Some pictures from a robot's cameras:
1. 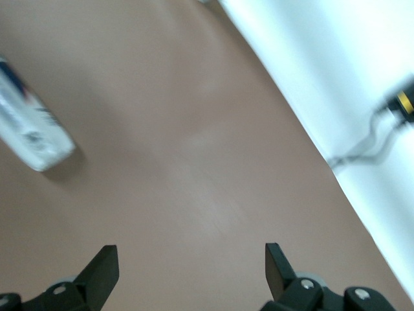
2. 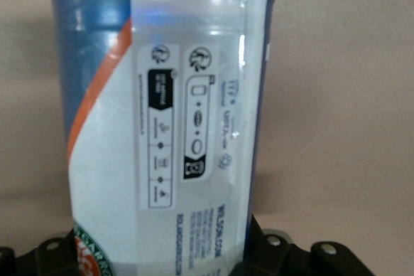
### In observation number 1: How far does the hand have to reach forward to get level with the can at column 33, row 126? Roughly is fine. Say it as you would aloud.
twenty-four centimetres

